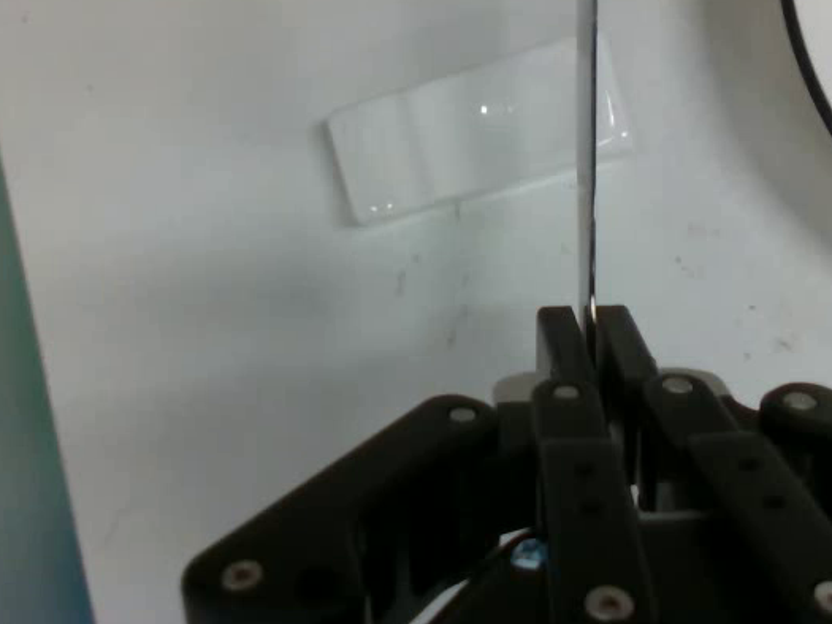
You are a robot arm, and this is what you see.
est. length of the small white rest block @ [465, 149]:
6.4 centimeters
the small white rest block @ [465, 149] width estimate:
3.2 centimeters
the small white rest block @ [465, 149] distance from lens:
24.7 centimeters
